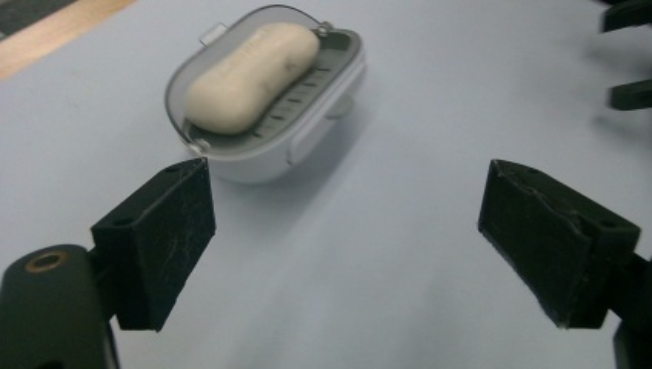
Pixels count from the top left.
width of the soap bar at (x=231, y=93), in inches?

roughly 1.4 in

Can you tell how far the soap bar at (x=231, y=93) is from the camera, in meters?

roughly 0.175 m

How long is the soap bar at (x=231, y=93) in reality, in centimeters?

roughly 8.5 cm

